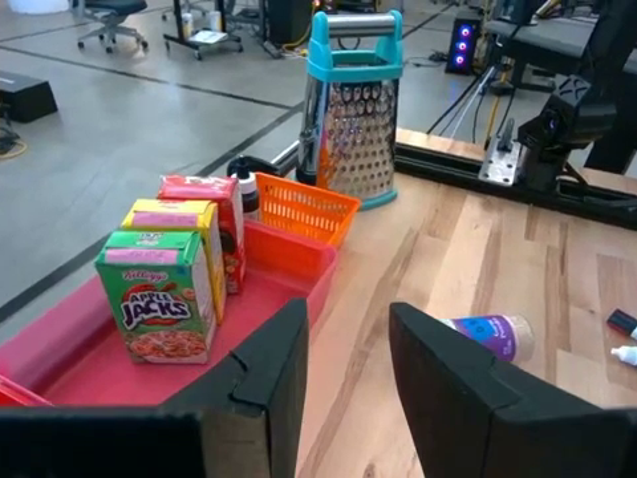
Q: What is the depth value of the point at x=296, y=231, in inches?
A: 22.7
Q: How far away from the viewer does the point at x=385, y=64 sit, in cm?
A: 53.8
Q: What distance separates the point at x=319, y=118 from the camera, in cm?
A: 55.4
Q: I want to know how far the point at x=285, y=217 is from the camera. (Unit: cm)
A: 57.8
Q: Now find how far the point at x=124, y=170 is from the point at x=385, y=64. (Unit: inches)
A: 85.6
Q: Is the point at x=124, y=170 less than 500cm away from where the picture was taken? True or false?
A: True.
